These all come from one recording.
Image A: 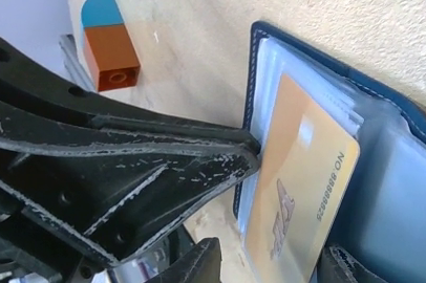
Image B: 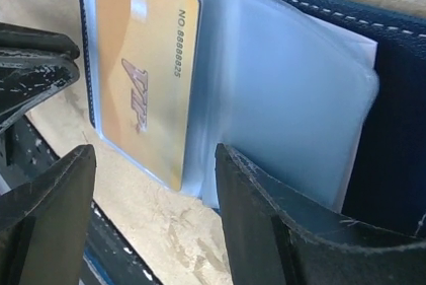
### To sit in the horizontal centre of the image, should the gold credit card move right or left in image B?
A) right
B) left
A

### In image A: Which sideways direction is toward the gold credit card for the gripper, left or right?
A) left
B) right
B

